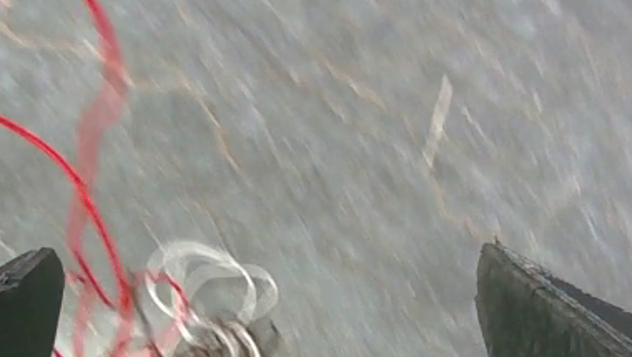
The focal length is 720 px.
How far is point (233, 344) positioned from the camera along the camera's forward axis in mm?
410

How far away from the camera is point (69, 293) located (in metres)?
0.427

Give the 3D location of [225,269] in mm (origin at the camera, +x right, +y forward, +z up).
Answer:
(-55, 429, -55)

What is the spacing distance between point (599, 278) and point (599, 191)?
2.14 inches

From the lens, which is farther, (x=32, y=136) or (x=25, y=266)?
(x=32, y=136)

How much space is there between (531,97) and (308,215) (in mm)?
164

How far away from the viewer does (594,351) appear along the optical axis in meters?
0.099

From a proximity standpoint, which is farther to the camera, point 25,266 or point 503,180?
point 503,180

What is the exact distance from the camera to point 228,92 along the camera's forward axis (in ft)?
1.582

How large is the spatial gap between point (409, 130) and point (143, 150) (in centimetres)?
17.3

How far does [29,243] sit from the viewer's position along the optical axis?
0.442 meters

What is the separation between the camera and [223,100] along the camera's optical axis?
480mm

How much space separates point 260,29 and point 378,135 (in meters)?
0.117

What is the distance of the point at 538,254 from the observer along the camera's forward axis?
42.6 cm

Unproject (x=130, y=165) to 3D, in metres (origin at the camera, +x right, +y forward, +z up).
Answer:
(-0.121, 0.462, 0.009)

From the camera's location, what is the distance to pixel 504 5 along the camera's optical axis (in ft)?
1.649

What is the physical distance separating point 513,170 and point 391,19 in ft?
0.447

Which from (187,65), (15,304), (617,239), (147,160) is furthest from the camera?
(187,65)

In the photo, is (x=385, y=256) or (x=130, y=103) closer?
(x=385, y=256)

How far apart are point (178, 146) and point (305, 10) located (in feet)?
0.440

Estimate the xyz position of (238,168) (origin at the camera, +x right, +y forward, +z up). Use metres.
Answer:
(-0.050, 0.457, 0.006)

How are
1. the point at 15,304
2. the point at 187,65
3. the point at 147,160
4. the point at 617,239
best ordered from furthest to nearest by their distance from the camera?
the point at 187,65
the point at 147,160
the point at 617,239
the point at 15,304

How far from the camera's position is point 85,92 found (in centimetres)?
48.8
